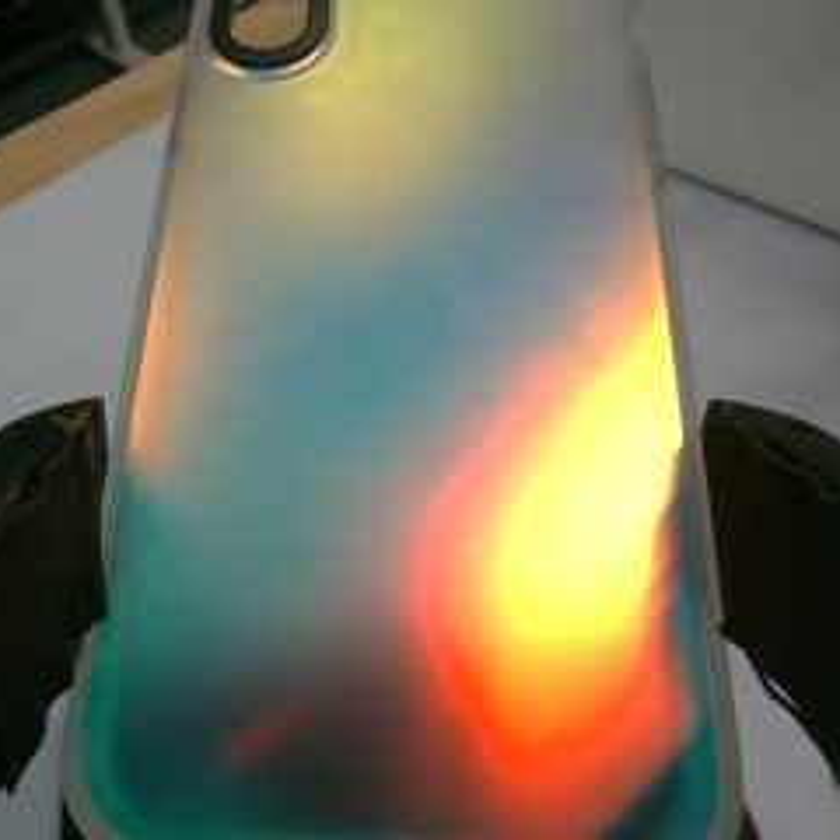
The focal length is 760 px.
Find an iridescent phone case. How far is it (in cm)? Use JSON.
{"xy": [404, 656], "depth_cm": 9.1}
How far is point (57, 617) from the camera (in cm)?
8.1
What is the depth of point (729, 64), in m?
0.285
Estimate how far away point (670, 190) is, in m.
0.329
